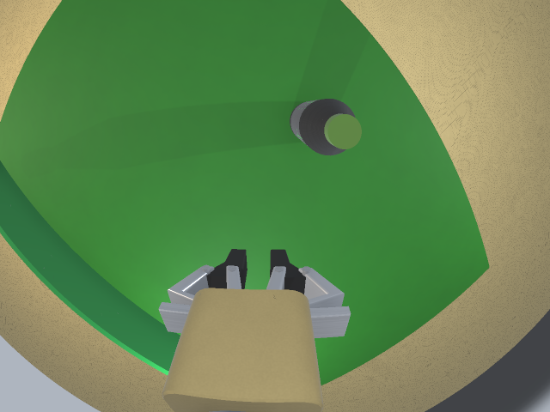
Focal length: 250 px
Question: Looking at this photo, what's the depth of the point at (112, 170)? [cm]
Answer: 36.2 cm

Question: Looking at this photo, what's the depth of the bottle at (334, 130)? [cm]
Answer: 19.7 cm

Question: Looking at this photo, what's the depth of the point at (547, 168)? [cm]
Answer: 110.7 cm

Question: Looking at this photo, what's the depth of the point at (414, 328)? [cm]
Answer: 54.7 cm

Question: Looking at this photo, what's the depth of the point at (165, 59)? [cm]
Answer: 30.5 cm

